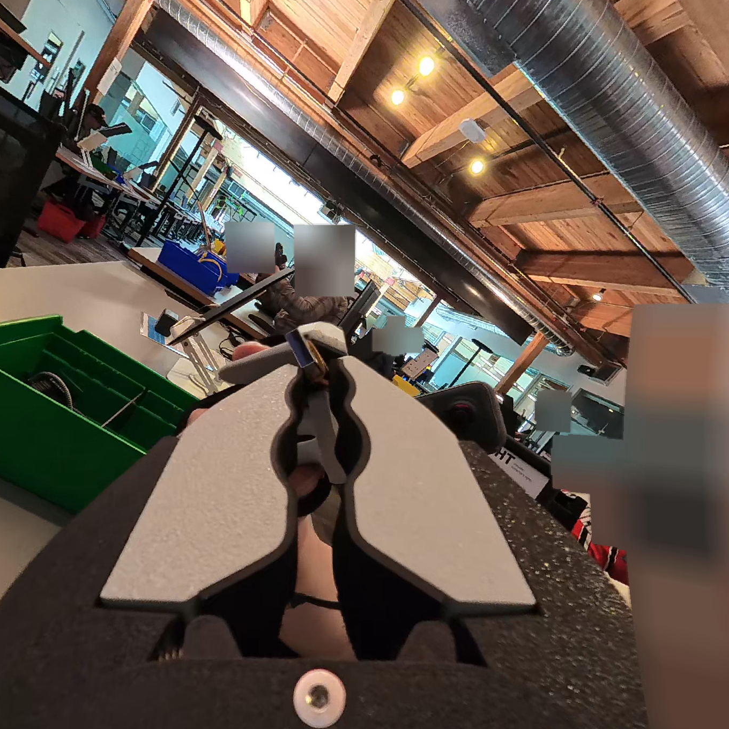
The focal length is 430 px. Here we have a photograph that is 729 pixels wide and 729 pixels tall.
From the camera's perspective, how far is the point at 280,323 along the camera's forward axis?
8.119 ft

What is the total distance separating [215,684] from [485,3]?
285.5cm

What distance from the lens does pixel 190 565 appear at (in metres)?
0.063

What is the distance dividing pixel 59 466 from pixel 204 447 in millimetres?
393

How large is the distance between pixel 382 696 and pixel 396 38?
546.8 centimetres

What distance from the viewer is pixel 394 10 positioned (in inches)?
163.96

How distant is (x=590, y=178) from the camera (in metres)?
4.368

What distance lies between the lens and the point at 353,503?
0.077 meters

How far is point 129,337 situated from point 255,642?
85.7 cm

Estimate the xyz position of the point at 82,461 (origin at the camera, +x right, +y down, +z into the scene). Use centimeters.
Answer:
(-26.8, 9.4, 37.5)

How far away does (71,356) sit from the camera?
1.763 ft

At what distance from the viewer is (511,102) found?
12.090 ft

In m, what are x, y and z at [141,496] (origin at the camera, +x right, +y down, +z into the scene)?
(-0.042, 0.025, 0.075)

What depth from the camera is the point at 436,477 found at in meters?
0.086

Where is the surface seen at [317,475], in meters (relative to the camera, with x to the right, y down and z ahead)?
(-0.022, 0.050, 0.183)

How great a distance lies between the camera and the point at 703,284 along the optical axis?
3353 millimetres
